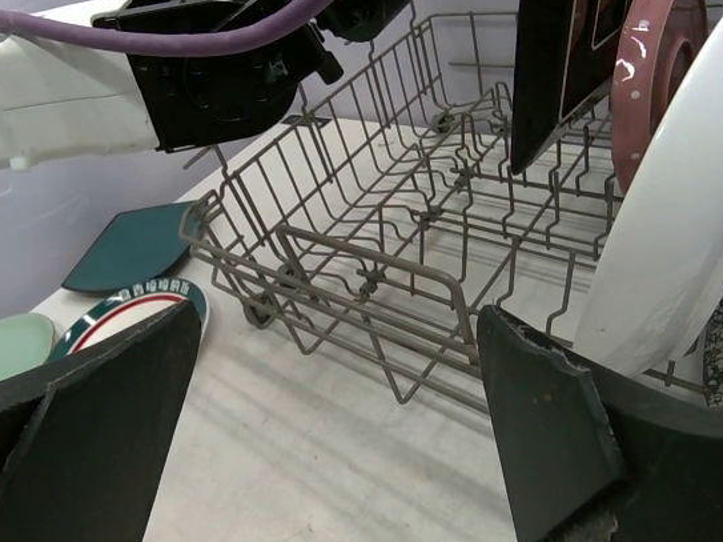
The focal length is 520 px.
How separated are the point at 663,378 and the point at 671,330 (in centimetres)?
19.7

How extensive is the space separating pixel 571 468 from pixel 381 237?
50.2 cm

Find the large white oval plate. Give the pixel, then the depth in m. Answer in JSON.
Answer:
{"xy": [691, 239], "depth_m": 0.172}

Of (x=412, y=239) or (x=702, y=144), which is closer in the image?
(x=702, y=144)

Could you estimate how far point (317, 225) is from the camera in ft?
2.25

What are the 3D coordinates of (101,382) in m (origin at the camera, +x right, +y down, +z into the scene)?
(-0.047, 0.020, 0.094)

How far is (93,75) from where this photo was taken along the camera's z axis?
205 mm

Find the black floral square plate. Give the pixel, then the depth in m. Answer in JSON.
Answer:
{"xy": [565, 52], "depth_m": 0.349}

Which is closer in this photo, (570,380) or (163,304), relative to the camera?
(570,380)

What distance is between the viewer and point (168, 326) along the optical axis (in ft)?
0.41

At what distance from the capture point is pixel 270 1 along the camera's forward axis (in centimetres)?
19.7

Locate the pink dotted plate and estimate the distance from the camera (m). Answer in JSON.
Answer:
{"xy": [657, 44], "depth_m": 0.379}

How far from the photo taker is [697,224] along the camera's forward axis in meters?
0.17

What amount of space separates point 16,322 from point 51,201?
181 millimetres

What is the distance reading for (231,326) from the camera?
58.6 centimetres

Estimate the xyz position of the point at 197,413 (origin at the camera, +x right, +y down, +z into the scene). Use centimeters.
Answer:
(-15.9, 13.8, 50.6)

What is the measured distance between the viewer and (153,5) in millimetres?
203

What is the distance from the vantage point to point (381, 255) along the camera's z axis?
0.28m

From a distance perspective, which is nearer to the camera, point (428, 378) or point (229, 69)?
point (229, 69)

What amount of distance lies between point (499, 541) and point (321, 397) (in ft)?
0.64
